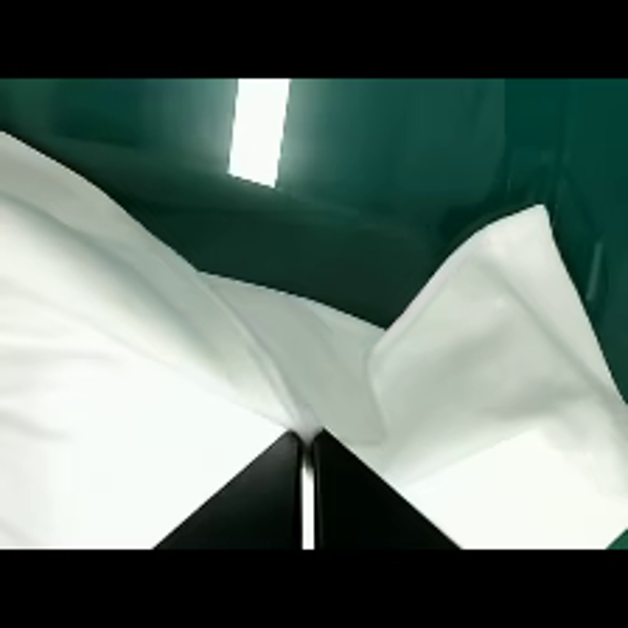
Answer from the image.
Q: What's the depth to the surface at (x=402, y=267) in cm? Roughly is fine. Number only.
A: 26
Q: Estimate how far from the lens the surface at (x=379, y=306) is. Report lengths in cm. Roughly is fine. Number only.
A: 27
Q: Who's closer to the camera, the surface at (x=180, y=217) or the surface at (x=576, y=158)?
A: surface at (x=576, y=158)
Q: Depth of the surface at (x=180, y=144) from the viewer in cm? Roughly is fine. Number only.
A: 27
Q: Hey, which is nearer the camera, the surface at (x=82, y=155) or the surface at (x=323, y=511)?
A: surface at (x=323, y=511)
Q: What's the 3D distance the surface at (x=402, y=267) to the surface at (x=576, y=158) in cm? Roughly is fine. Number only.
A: 7
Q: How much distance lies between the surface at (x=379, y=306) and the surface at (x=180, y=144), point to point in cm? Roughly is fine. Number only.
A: 11
